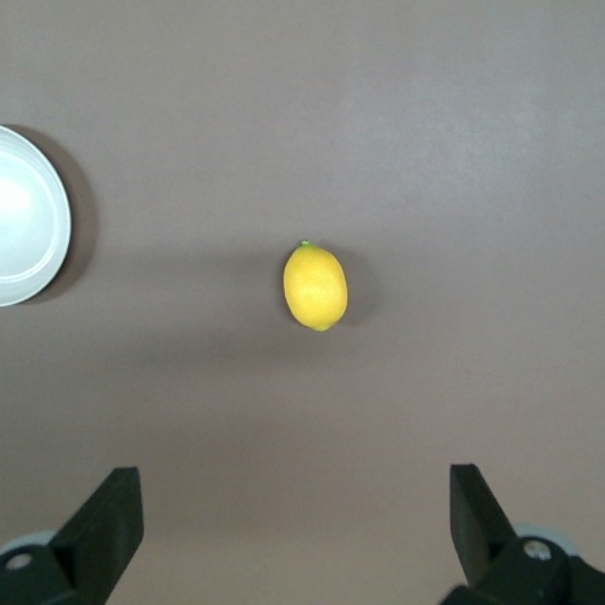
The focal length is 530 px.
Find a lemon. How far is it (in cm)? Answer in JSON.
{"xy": [315, 280], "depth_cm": 51.3}
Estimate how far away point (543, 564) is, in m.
0.099
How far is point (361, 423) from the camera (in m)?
0.595
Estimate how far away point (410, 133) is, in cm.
53.8
